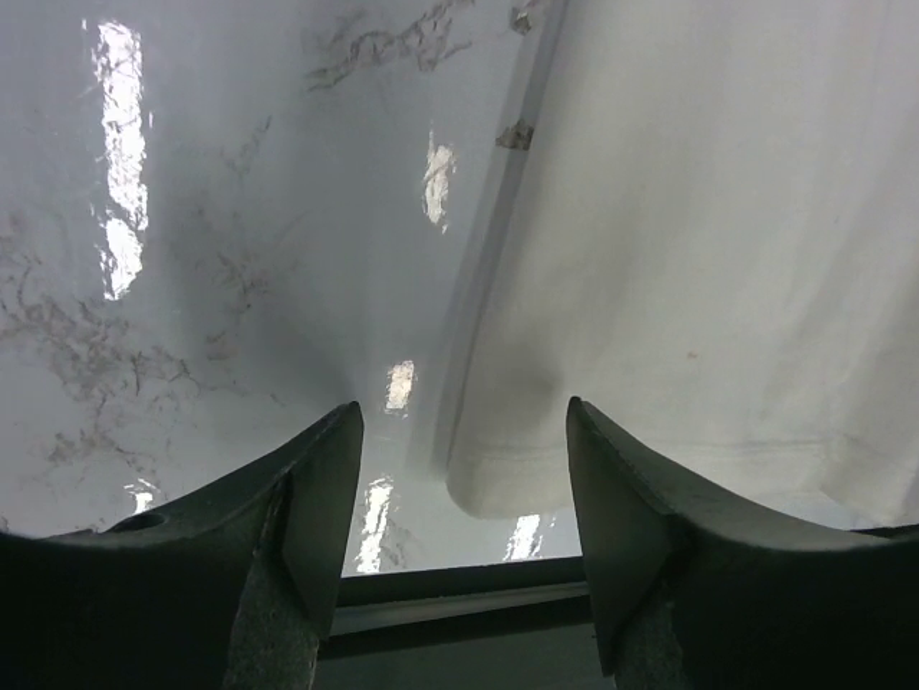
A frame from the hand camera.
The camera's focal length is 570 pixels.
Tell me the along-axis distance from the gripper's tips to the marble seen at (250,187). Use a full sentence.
In the gripper's forward direction, the gap from the tips to the marble seen at (250,187) measures 2.5 centimeters.

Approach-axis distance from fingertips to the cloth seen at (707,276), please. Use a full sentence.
Looking down the gripper's axis, the fingertips are behind the cloth by 4.7 centimeters.

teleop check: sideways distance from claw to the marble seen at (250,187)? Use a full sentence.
I need to move sideways to line up with the marble seen at (250,187), and the move is 4.6 centimeters to the left.

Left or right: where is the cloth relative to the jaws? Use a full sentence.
For alignment with the cloth, the direction of travel is right.

